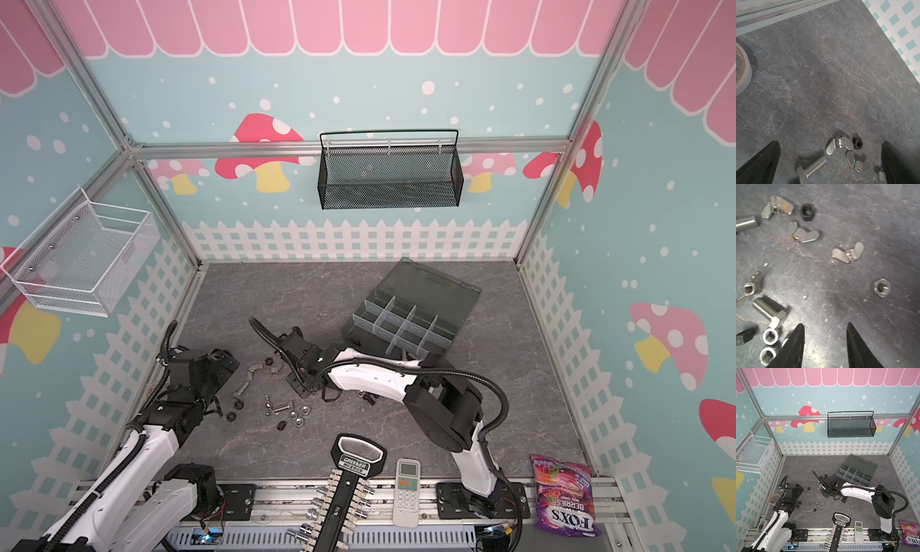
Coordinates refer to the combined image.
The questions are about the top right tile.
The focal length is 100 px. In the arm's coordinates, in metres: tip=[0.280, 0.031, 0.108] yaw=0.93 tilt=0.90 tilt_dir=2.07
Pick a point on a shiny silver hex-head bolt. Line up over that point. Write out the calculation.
Shiny silver hex-head bolt: at (812, 166)
Spot straight below the gripper: (800, 138)
Error right in the image ≈ 0.018 m
Error up in the image ≈ -0.039 m
Image right, in the arm's axes = (cos(yaw), sin(yaw)) = (cos(0.93), sin(0.93)) = (0.598, 0.802)
Image up, in the arm's axes = (-sin(yaw), cos(yaw)) = (-0.802, 0.598)
Move = error right · image right + error up · image up = 0.018 · (0.598, 0.802) + (-0.039) · (-0.802, 0.598) = (0.042, -0.009) m
Target = tip + move = (0.280, 0.031) + (0.042, -0.009) = (0.322, 0.022) m
Length of the move = √(0.042² + (-0.009)²) = 0.043 m
Lined up already (within 0.02 m)? 0.043 ≥ 0.02, so no
